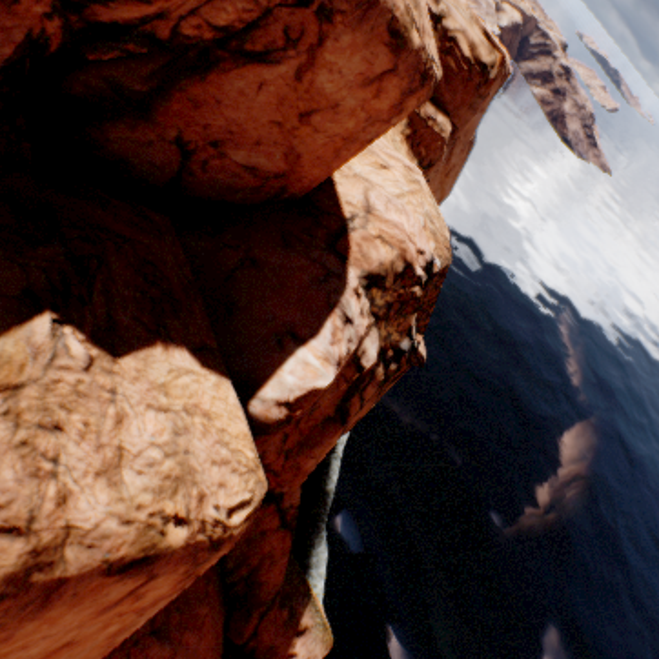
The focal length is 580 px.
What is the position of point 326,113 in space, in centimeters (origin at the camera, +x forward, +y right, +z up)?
(1877, -2, 714)

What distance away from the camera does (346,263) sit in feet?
75.4

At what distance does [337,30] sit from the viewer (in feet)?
52.7

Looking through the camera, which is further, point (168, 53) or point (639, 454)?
point (639, 454)

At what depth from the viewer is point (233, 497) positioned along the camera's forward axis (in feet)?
53.7

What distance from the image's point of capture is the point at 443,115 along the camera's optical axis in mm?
36923

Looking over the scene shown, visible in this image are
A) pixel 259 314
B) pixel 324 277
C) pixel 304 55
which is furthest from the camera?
pixel 324 277

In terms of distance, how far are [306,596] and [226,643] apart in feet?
16.0

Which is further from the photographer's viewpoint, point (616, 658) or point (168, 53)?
point (616, 658)

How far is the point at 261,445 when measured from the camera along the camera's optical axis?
2122 centimetres

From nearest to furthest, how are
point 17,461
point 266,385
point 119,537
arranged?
point 17,461 → point 119,537 → point 266,385

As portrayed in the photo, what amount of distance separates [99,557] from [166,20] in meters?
11.5

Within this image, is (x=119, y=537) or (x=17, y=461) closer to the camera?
(x=17, y=461)

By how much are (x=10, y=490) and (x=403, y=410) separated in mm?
34778

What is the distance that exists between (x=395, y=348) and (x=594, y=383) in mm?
53027

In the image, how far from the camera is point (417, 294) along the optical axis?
2490 centimetres

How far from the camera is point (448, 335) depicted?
174 ft

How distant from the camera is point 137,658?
2056 centimetres

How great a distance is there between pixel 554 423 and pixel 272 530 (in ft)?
131

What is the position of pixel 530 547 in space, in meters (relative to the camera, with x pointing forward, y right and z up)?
(45.43, 15.94, -16.85)

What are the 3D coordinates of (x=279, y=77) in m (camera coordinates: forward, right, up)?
(16.87, -1.40, 7.45)

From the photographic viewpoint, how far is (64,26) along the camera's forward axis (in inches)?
484

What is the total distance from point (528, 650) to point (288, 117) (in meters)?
38.6
